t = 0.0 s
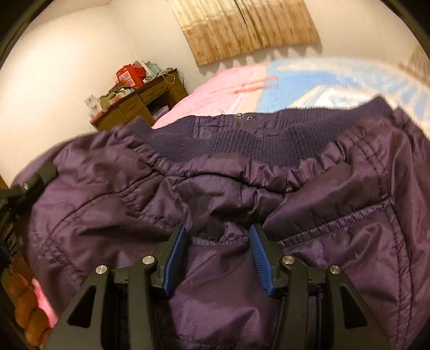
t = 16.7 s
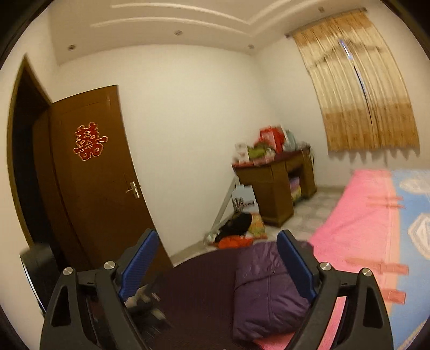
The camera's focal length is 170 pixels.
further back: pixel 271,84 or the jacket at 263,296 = pixel 271,84
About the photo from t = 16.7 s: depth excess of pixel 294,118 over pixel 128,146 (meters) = 0.97
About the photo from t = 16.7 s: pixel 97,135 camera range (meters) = 1.11
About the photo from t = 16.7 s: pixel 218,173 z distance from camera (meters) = 1.93
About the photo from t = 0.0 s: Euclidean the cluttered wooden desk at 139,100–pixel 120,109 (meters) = 0.26
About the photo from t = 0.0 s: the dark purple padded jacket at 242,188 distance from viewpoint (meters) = 0.12
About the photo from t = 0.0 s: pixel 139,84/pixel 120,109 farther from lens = pixel 139,84
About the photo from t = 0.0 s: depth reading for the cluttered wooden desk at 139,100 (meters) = 1.35
